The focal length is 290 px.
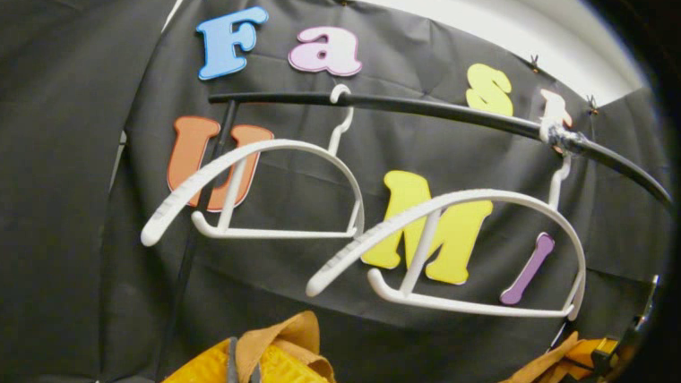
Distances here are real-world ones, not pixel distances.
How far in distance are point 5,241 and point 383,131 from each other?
1039 millimetres

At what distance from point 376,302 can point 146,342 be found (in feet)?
2.440

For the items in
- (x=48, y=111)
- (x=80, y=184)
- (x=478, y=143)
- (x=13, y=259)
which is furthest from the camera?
(x=478, y=143)

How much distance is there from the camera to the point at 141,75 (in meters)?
0.677

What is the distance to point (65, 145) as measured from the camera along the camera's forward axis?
18.49 inches

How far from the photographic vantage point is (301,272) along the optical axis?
685 mm

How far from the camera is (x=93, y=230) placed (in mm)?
569

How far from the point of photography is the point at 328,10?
833 millimetres

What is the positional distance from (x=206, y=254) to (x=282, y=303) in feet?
0.830

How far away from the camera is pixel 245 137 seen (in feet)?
2.442

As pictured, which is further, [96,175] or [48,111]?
[96,175]

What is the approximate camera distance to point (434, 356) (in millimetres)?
699

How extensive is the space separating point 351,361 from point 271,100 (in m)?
0.761

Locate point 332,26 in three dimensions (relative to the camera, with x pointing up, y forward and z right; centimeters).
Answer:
(62.4, 82.1, 2.7)

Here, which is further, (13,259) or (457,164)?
(457,164)

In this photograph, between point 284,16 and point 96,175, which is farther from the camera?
point 284,16

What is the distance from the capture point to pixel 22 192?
1.162ft

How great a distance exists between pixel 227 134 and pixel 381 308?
1.973 feet

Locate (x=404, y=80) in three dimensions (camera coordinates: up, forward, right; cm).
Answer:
(37.6, 80.2, 21.8)

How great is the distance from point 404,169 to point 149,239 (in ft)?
2.350

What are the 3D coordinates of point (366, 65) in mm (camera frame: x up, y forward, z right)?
(429, 804, 106)

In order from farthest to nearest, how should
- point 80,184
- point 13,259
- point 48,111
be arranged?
point 80,184 → point 48,111 → point 13,259

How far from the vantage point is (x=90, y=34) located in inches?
18.36
